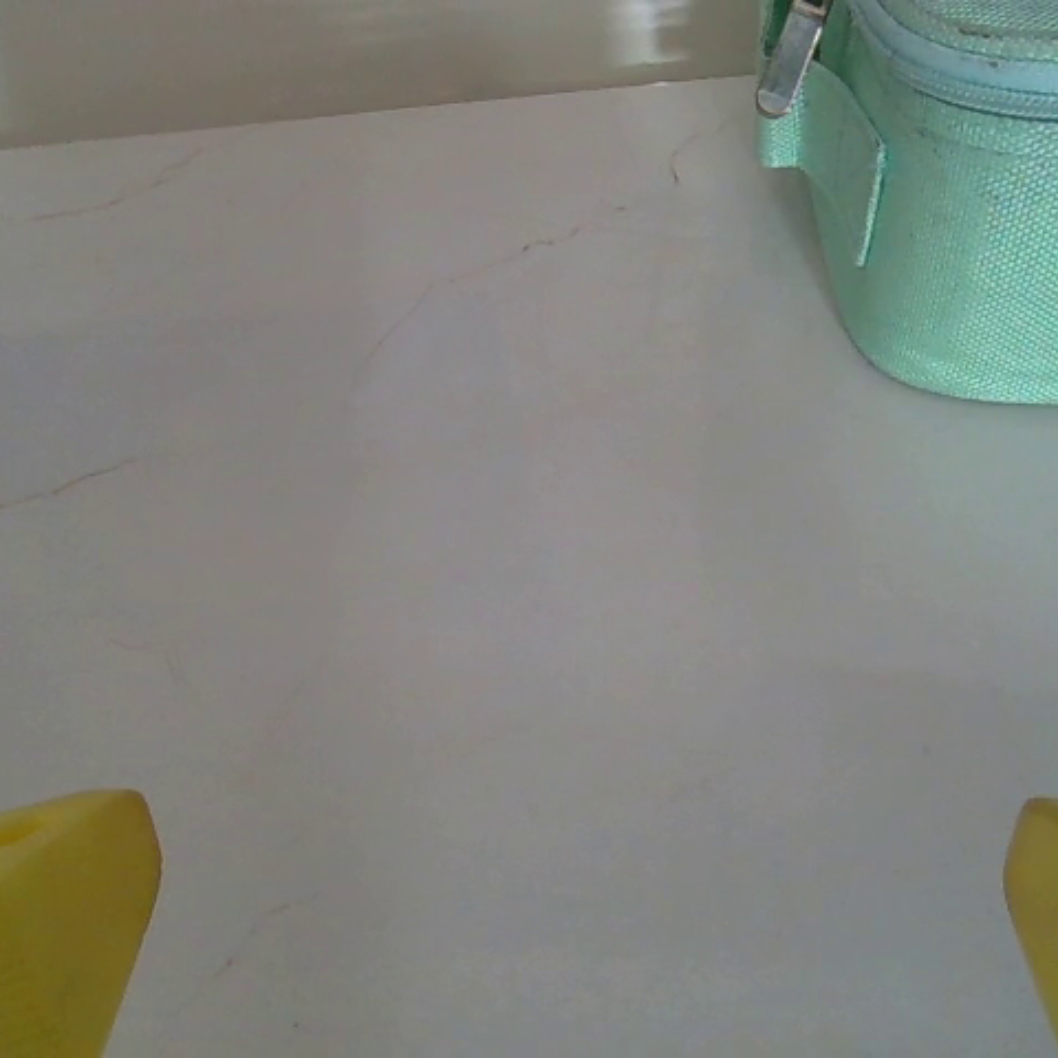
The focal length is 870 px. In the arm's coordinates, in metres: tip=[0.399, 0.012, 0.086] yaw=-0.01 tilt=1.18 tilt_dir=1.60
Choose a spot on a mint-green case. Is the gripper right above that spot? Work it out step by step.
Mint-green case: pixel (1043, 175)
Spot straight below the gripper: (624, 997)
Gap right in the picture ≈ 0.096 m
Gap up in the picture ≈ 0.138 m
Picture right, in the arm's axes = (cos(yaw), sin(yaw)) = (cos(-0.01), sin(-0.01)) = (1.000, -0.010)
Picture up, in the arm's axes = (-sin(yaw), cos(yaw)) = (0.010, 1.000)
Move = gap right * picture right + gap up * picture up = 0.096 * (1.000, -0.010) + 0.138 * (0.010, 1.000) = (0.097, 0.137) m
Goal = tip + move = (0.399, 0.012) + (0.097, 0.137) = (0.496, 0.149) m
Distance to move = sqrt(0.097^2 + 0.137^2) = 0.168 m
Lined up (within 0.02 m)? 0.168 >= 0.02, so no
